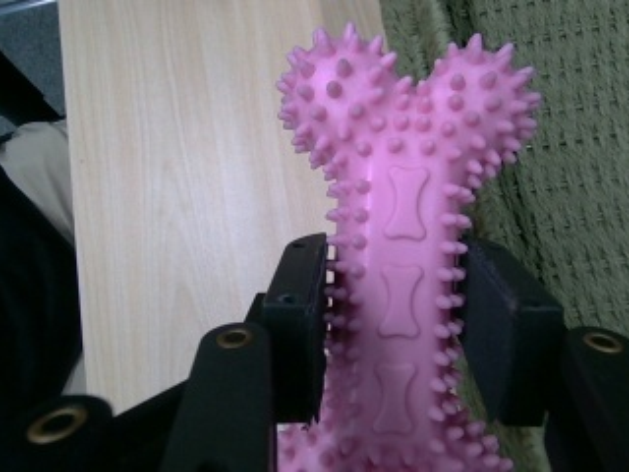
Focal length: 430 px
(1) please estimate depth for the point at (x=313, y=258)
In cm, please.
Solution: Measured from the camera, the point at (x=313, y=258) is 8.5 cm away.
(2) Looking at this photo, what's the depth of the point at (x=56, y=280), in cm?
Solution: The camera sees the point at (x=56, y=280) at a depth of 38.4 cm.
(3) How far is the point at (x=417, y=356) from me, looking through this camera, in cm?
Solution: Measured from the camera, the point at (x=417, y=356) is 7.5 cm away.
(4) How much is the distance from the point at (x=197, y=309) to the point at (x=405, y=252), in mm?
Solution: Taking depth into account, the point at (x=197, y=309) and the point at (x=405, y=252) are 223 mm apart.
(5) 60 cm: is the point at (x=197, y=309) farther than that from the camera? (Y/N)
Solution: N.
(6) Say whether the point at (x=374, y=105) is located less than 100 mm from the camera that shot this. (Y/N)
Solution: Y.
